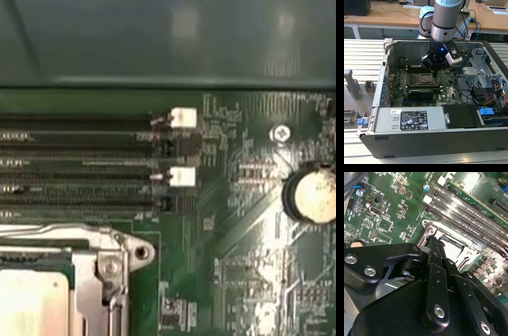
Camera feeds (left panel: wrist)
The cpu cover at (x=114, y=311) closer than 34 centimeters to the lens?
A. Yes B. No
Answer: A.
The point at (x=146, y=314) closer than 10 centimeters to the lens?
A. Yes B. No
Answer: B.
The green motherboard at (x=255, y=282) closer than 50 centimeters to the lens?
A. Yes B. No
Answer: A.
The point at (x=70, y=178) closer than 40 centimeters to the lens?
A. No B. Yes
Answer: B.
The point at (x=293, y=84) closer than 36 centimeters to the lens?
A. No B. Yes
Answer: B.
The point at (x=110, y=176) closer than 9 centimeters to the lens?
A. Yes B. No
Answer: B.
